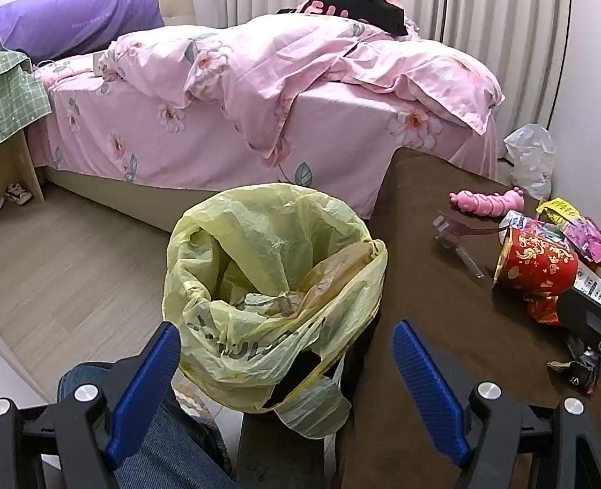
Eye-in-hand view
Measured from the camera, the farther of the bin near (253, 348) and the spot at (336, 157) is the spot at (336, 157).
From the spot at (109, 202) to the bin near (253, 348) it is 46.9 inches.
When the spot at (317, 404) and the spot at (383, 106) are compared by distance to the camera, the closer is the spot at (317, 404).
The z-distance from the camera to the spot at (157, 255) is 41.2 inches.
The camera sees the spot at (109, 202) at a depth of 45.5 inches.
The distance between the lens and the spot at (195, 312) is 10.9 inches.
